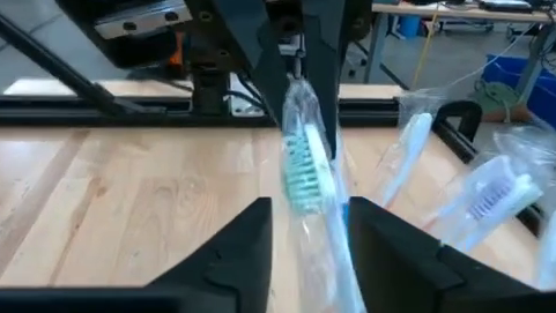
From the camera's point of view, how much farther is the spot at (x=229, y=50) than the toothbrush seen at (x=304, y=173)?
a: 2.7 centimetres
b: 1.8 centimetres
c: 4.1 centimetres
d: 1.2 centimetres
c

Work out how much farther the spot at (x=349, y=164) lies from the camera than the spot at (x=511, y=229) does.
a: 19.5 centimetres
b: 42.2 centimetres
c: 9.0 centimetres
c

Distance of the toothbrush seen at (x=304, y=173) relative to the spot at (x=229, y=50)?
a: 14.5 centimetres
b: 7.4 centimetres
b

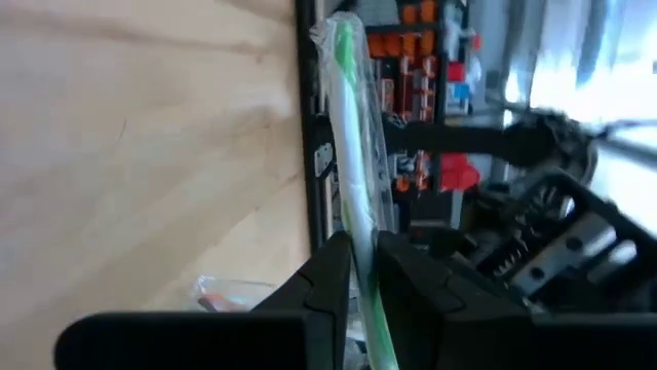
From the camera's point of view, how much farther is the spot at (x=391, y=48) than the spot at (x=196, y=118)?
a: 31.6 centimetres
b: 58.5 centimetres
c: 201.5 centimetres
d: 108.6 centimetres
c

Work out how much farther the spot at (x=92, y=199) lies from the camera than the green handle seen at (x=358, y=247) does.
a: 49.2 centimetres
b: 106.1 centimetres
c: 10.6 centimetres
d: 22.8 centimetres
c

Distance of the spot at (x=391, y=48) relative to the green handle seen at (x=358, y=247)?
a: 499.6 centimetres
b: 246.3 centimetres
b

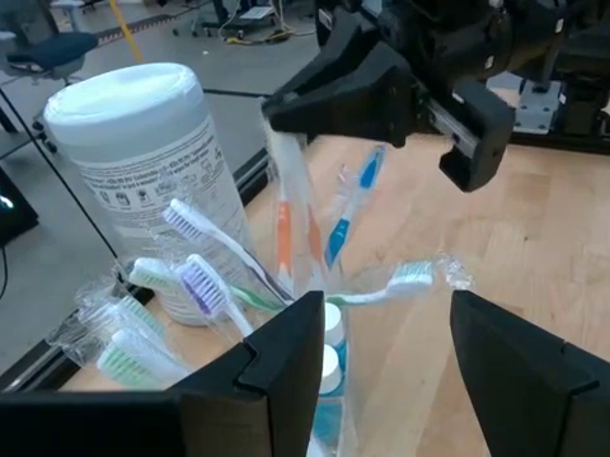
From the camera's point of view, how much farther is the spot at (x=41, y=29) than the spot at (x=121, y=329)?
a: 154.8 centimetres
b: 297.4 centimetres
b

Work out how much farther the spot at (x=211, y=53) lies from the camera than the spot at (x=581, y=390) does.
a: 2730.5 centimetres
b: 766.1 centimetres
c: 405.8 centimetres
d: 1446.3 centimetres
c

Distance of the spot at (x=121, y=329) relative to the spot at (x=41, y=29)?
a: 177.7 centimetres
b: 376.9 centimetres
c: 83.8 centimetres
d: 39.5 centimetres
b

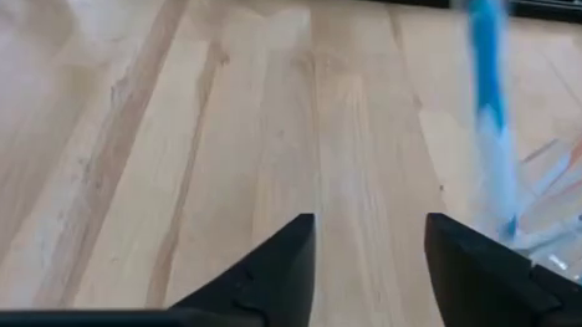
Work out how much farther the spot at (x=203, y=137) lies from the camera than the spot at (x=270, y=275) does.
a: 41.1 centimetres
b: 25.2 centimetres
b

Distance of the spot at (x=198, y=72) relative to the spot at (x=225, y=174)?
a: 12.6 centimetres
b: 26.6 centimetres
a

